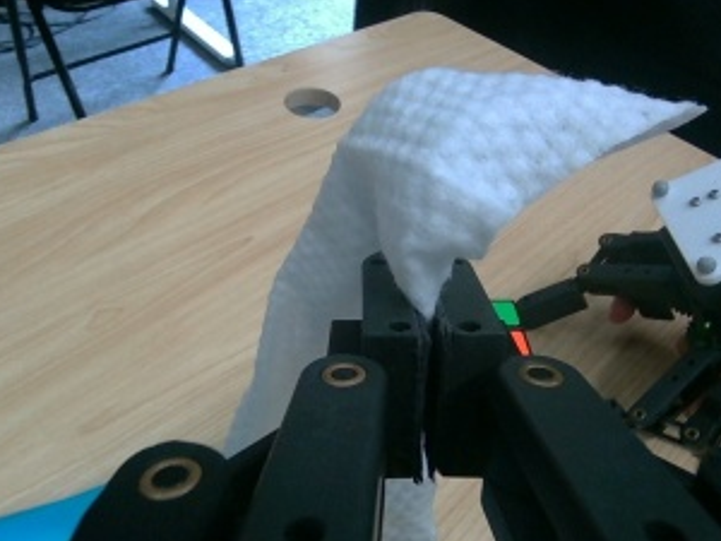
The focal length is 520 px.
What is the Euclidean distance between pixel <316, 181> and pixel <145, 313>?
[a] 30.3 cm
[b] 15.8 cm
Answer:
b
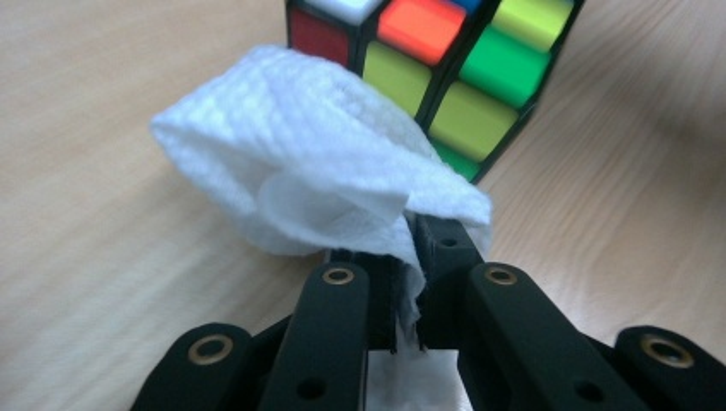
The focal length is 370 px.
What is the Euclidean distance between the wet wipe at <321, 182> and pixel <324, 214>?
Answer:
1.0 cm
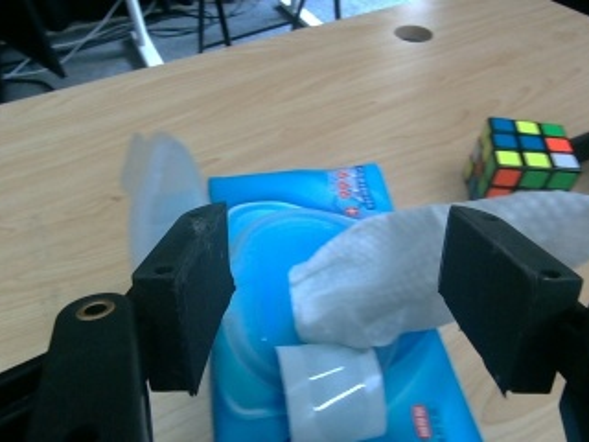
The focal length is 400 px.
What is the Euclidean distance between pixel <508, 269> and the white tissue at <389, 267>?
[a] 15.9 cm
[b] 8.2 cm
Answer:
b
